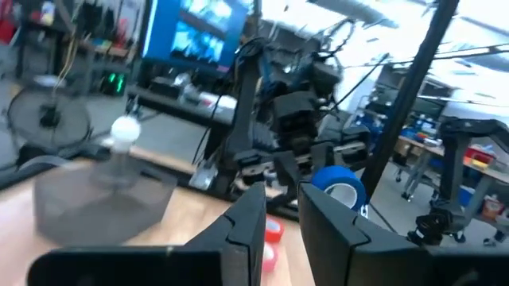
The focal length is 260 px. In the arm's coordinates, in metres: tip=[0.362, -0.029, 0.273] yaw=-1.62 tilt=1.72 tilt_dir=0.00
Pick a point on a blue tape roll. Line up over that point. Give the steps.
Blue tape roll: at (332, 175)
Where the gripper would land: below the picture
Gap right in the picture ≈ 0.083 m
Gap up in the picture ≈ 0.166 m
Picture right, in the arm's axes = (cos(yaw), sin(yaw)) = (cos(-1.62), sin(-1.62)) = (-0.049, -0.999)
Picture up, in the arm's axes = (-sin(yaw), cos(yaw)) = (0.999, -0.049)
Move = gap right · picture right + gap up · picture up = 0.083 · (-0.049, -0.999) + 0.166 · (0.999, -0.049) = (0.162, -0.091) m
Goal = tip + move = (0.362, -0.029) + (0.162, -0.091) = (0.524, -0.120) m
Length of the move = √(0.162² + (-0.091)²) = 0.186 m
Already lined up (within 0.02 m)? 0.186 ≥ 0.02, so no
